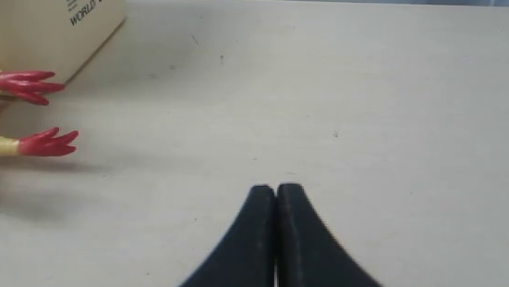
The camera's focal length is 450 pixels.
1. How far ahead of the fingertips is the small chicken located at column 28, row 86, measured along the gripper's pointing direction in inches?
Roughly 9 inches.
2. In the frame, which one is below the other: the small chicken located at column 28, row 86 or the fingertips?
The fingertips appear below the small chicken located at column 28, row 86 in the frame.
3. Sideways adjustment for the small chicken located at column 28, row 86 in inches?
Approximately 7 inches left.
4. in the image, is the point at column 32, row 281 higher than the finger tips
No.
